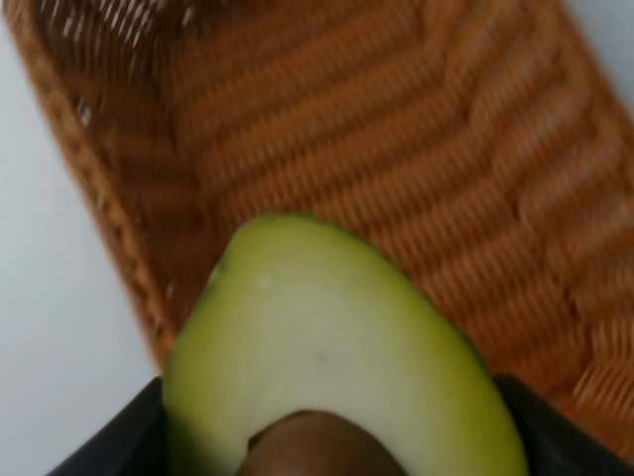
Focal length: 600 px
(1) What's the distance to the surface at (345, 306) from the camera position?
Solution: Roughly 4 in
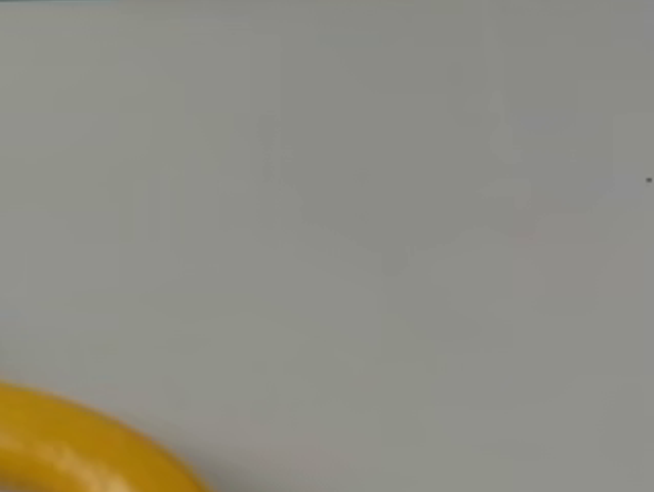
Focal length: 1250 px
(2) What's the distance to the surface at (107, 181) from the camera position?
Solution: Roughly 22 in
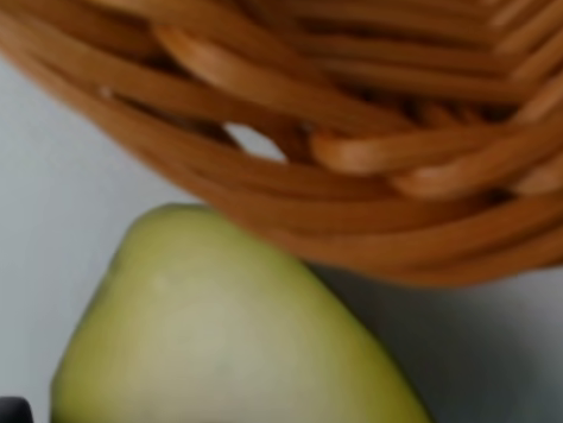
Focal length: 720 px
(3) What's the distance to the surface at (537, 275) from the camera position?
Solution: Roughly 5 in
